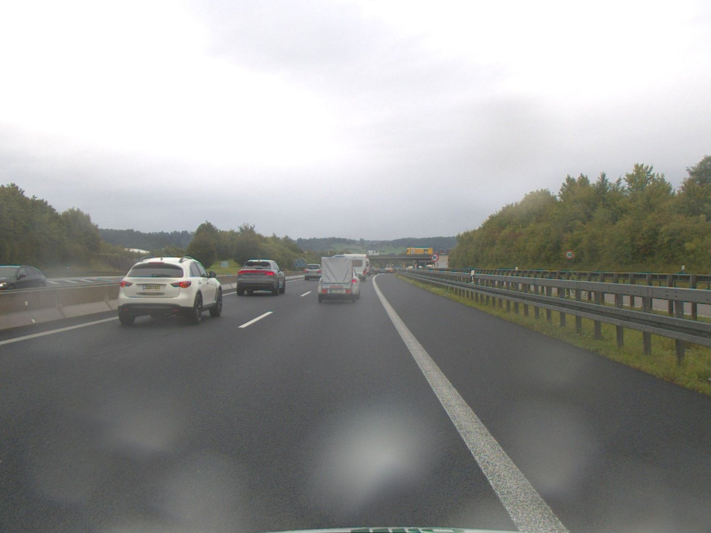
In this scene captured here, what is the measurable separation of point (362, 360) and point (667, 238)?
4382 centimetres

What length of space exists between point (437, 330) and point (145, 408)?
33.8ft

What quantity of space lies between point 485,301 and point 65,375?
71.8 ft

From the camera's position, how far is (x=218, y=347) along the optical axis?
13.4 metres

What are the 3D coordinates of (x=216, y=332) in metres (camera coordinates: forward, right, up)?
(15.95, -3.08, -1.39)

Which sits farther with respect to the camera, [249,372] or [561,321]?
[561,321]

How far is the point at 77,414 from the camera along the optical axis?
738 centimetres

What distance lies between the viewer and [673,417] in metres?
7.28

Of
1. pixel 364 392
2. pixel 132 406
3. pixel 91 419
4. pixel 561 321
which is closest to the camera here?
pixel 91 419

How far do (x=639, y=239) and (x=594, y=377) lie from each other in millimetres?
49440

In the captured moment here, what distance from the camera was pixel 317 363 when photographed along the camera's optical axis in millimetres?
11262

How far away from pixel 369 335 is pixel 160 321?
5125 mm

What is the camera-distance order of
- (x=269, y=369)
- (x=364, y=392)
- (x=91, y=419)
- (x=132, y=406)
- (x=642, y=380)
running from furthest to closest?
1. (x=269, y=369)
2. (x=642, y=380)
3. (x=364, y=392)
4. (x=132, y=406)
5. (x=91, y=419)

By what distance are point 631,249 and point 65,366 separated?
5349 centimetres

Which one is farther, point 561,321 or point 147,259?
point 561,321

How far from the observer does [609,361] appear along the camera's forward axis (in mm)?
11553

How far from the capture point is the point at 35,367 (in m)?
10.5

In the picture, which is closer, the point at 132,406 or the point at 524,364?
the point at 132,406

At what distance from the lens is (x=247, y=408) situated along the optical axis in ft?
25.3

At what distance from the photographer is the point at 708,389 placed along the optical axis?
907 centimetres

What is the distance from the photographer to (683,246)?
48591 millimetres

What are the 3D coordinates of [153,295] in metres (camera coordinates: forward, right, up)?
(16.99, -4.75, -0.64)

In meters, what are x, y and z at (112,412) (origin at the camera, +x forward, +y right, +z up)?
(7.34, -2.47, -1.41)
